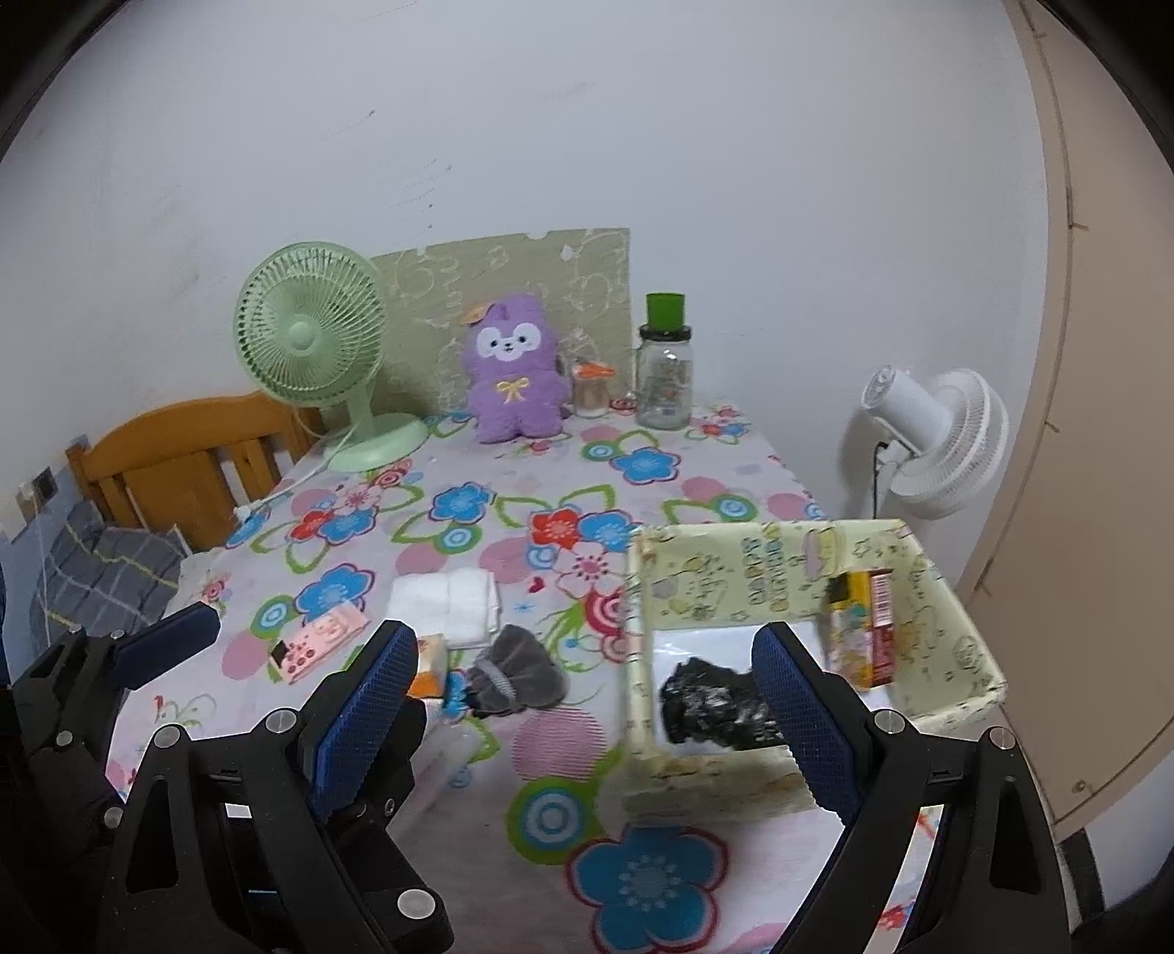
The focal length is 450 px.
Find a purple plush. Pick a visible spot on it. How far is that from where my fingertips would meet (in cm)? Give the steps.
Where the fingertips would meet: pixel (587, 627), depth ≈ 12.9 cm
Purple plush: pixel (519, 392), depth ≈ 58.8 cm
Ahead = object depth - fingertip depth = 58.8 - 12.9 = 45.9 cm
Right of the fingertips ≈ -8.6 cm
Down from the fingertips ≈ -18.5 cm
Distance = √(ahead² + right² + down²) = √(45.9² + (-8.6)² + (-18.5)²) = 50.2 cm
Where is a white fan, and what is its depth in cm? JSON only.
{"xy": [947, 428], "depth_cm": 56.6}
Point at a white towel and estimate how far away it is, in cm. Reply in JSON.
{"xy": [458, 604], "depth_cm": 33.0}
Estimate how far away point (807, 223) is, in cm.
57.8
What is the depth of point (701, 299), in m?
0.654
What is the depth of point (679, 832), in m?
0.196
